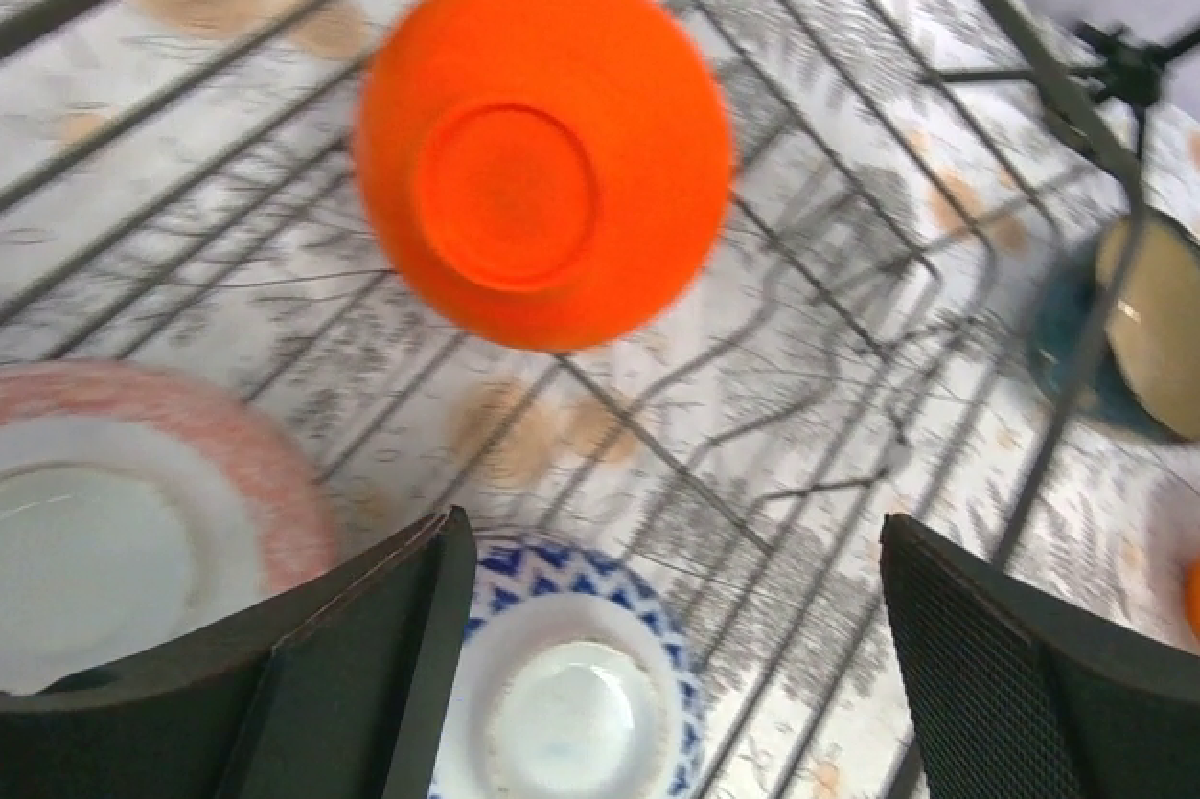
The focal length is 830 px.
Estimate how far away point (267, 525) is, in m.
0.191
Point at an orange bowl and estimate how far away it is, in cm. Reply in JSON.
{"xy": [539, 146], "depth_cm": 19.8}
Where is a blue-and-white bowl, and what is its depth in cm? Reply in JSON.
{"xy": [568, 759], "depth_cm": 20.2}
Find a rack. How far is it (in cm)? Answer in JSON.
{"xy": [788, 405], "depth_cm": 36.0}
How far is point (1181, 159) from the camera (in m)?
0.585
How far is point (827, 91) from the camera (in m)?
0.418
